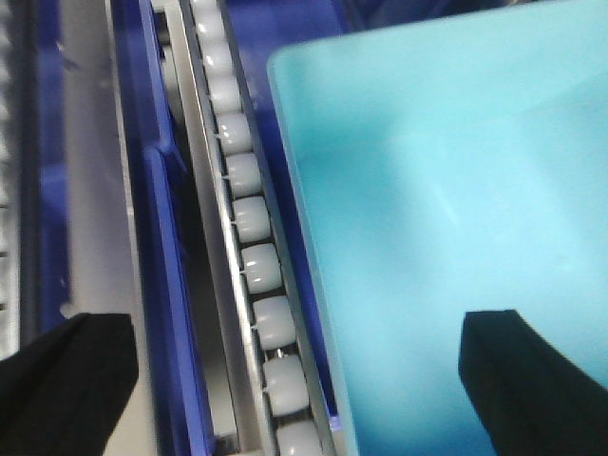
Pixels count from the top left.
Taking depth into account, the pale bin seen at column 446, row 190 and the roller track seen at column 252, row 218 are 14 cm apart.
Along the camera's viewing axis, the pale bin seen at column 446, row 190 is 33 cm out.
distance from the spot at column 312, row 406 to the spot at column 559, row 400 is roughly 20 cm
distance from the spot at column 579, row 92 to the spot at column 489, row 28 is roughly 12 cm
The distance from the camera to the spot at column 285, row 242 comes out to 29 cm.
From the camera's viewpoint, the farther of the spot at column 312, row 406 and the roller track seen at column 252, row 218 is the roller track seen at column 252, row 218.
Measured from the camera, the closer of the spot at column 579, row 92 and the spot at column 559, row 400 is the spot at column 559, row 400.
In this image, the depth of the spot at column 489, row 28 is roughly 26 cm.
